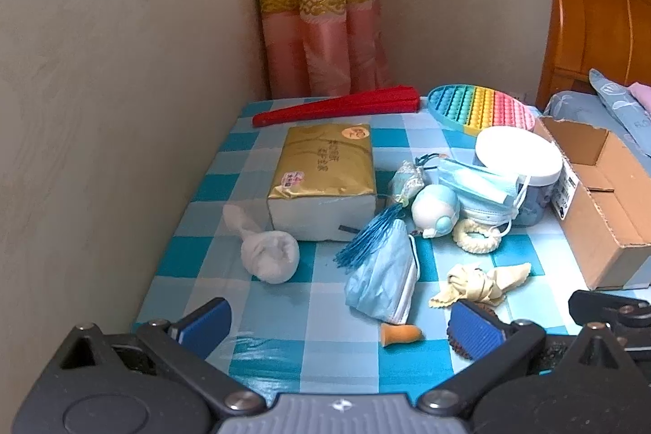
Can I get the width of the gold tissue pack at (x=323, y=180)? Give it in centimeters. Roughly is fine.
About 9 cm.

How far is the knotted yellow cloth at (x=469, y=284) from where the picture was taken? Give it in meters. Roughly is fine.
The camera is 0.25 m from the knotted yellow cloth at (x=469, y=284).

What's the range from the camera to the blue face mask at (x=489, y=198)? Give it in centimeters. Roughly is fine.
It's 28 cm away.

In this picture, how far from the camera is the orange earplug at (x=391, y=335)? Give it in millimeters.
It's about 236 mm away.

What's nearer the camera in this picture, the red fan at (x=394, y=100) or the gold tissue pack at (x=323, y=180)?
The gold tissue pack is in front.

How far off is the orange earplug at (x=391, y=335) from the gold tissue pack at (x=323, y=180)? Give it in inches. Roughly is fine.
6 in or so.

